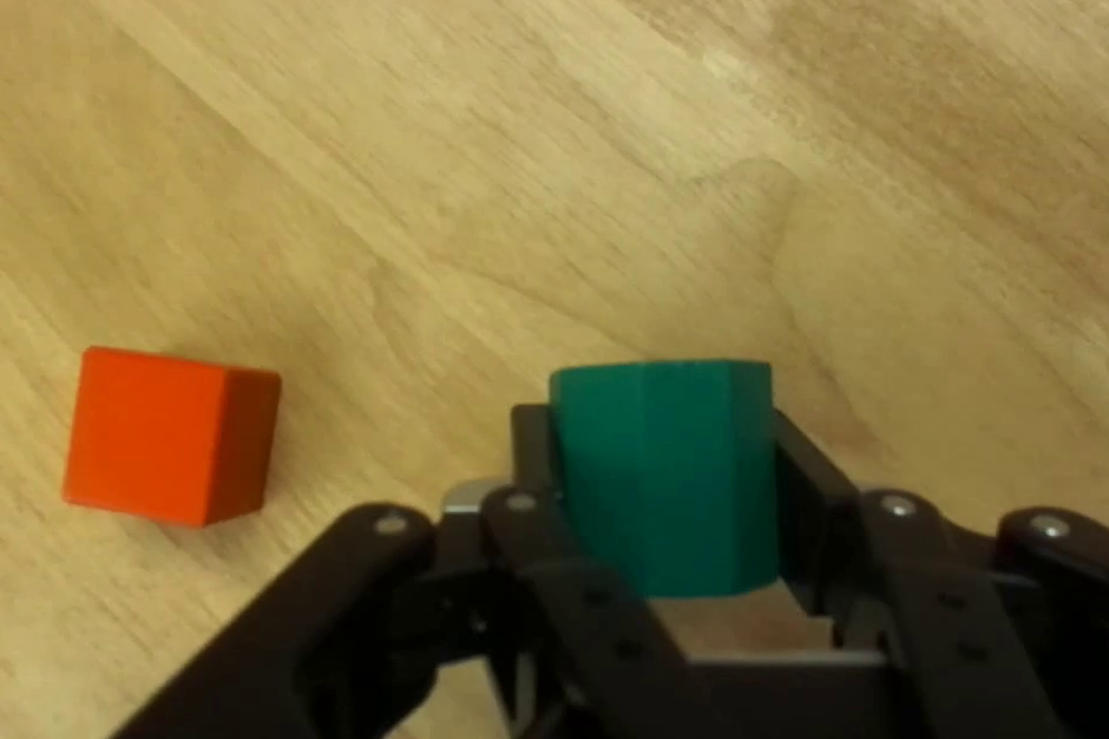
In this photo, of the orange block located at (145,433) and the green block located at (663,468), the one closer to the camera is the green block.
